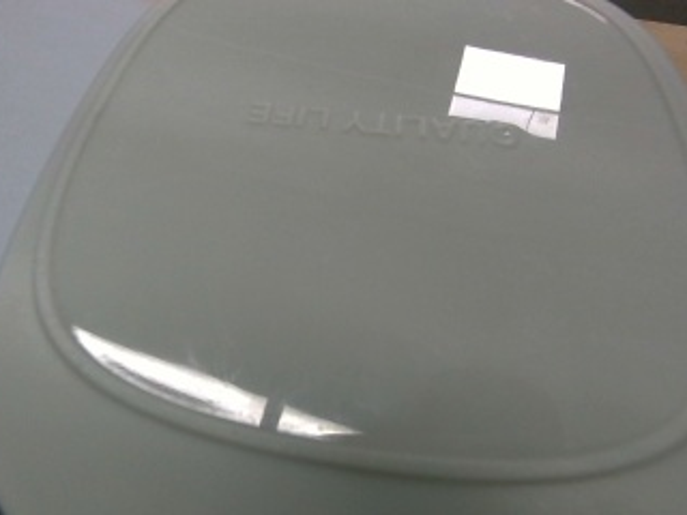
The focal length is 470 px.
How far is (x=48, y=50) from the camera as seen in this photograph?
0.787 ft

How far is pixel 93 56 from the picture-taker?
23.8 cm

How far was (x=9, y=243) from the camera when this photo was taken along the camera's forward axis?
0.194 metres

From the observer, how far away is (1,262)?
0.174m

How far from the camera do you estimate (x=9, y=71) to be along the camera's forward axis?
231mm

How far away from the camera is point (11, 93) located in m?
0.223

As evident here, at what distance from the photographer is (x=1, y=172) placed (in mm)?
196
